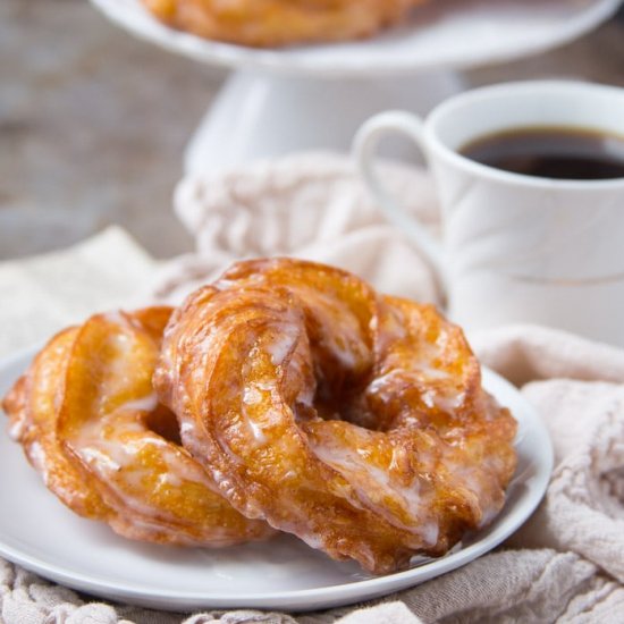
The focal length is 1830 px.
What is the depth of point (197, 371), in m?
0.39
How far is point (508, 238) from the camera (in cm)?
51.3
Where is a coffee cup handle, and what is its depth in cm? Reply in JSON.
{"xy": [382, 192], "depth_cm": 56.4}
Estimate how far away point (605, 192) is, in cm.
49.7
